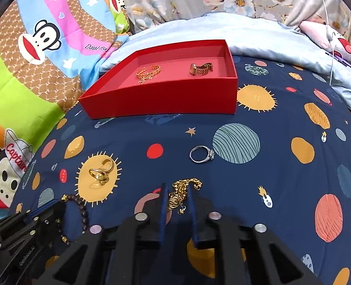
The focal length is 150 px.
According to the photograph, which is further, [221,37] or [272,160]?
[221,37]

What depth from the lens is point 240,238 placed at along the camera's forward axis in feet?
0.194

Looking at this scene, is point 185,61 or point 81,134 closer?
point 81,134

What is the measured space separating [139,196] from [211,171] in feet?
0.237

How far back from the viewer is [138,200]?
0.421 feet

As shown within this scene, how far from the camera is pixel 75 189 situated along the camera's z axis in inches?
5.92

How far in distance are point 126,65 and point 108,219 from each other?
1.116 ft

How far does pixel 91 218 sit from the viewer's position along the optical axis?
12.2 centimetres

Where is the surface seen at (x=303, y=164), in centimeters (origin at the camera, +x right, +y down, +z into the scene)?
(13.1, 2.0, 11.0)

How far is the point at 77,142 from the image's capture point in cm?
21.0

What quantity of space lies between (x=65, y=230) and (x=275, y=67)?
0.477 meters

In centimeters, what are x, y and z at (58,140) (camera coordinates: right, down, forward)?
(-23.9, -0.8, 23.7)

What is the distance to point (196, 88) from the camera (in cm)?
15.6

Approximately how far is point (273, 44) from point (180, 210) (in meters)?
0.486

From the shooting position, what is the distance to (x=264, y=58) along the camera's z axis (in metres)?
0.285

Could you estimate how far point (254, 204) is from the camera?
0.338 feet

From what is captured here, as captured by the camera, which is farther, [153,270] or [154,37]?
[154,37]
